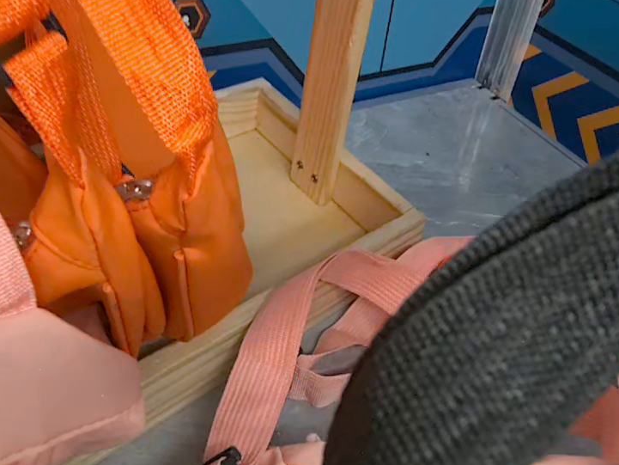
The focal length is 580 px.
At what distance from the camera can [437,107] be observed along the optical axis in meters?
0.74

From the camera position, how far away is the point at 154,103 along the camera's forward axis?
7.57 inches

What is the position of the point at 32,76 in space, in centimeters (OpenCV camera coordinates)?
(-8.6, -4.5, 18.4)

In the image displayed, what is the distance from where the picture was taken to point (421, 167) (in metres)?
0.64

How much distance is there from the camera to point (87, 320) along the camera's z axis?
9.72 inches

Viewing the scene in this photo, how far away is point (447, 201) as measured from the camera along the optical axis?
0.60m

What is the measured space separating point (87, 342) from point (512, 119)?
2.083ft

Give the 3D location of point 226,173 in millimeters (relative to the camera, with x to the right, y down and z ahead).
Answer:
(-35, -23, 246)

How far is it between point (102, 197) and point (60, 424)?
0.09 m

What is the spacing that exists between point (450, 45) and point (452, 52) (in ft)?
0.04

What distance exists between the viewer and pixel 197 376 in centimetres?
37.9

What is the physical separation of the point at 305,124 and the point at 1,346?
0.36m

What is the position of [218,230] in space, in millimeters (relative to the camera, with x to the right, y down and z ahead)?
(-38, 0, 243)

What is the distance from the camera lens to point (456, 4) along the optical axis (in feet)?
2.49

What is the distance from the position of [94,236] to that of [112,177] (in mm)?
21

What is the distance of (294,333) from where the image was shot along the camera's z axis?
1.211ft

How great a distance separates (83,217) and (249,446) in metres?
0.17

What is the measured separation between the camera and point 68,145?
0.20 m
